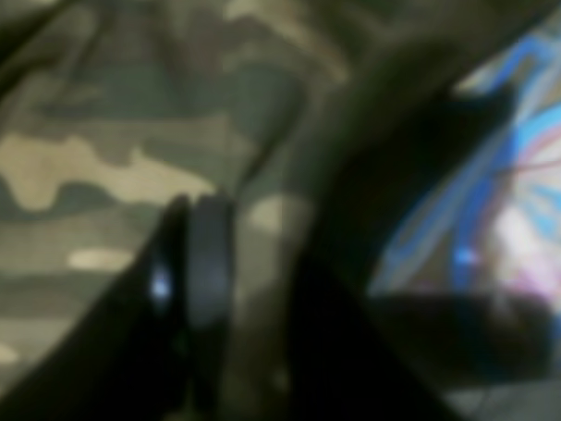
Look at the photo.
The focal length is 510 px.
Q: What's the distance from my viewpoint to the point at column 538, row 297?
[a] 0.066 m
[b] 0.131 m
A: b
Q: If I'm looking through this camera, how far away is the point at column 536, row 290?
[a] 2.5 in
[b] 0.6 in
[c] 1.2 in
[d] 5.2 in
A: d
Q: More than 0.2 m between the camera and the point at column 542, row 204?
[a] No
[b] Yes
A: a
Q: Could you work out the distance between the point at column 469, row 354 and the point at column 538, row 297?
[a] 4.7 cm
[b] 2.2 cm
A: b
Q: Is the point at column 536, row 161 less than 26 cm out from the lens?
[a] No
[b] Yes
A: b
